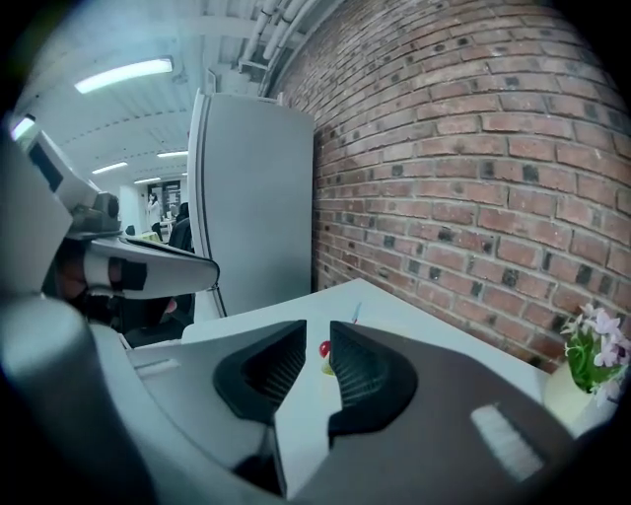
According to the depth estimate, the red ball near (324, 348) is 8.4 inches from the camera.
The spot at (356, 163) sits 20.8 inches from the camera.
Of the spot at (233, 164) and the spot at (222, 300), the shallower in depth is the spot at (233, 164).
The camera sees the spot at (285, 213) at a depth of 25.9 inches.
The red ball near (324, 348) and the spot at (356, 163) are 23.8 inches apart.
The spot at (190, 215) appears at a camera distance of 17.2 inches.
